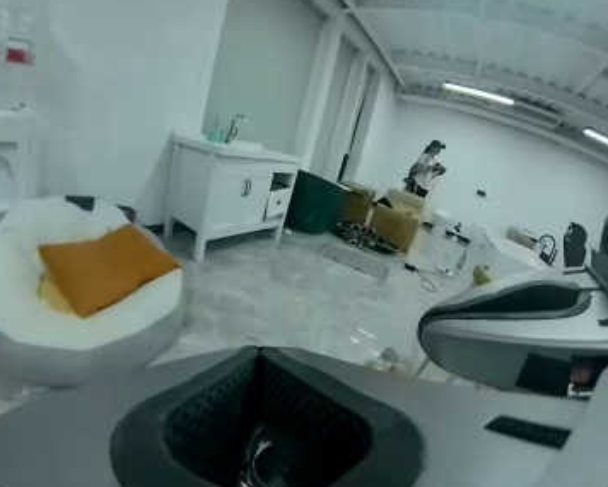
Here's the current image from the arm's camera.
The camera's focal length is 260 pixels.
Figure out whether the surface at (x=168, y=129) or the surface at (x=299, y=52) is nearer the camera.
The surface at (x=168, y=129).
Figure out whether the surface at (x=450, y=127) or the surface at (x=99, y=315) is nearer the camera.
The surface at (x=99, y=315).
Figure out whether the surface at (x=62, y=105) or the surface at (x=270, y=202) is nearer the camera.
The surface at (x=62, y=105).
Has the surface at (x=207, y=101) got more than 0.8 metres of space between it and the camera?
Yes.
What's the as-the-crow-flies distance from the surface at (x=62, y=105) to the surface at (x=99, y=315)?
Roughly 1.09 metres.
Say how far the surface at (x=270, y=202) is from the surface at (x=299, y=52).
Roughly 1.69 metres.
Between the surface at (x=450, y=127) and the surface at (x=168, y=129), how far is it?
Roughly 4.86 metres.
